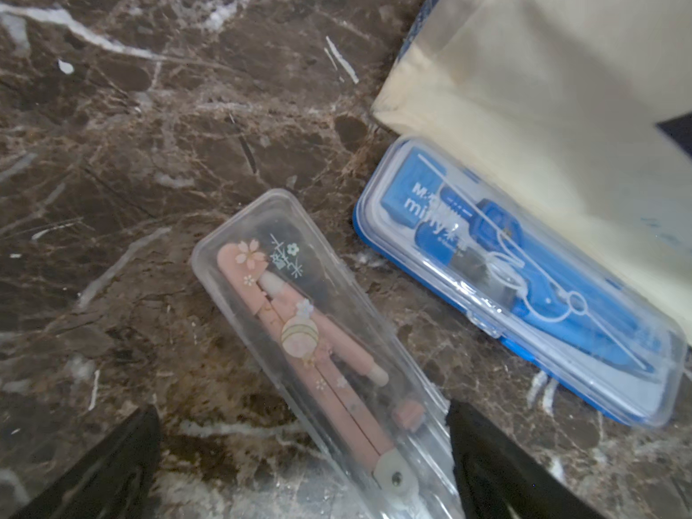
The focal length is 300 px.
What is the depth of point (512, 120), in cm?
11.6
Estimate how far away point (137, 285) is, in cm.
11.2
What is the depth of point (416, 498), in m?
0.112
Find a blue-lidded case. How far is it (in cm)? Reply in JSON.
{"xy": [533, 291], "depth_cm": 12.6}
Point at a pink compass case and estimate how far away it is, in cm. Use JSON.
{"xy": [242, 273], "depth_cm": 10.4}
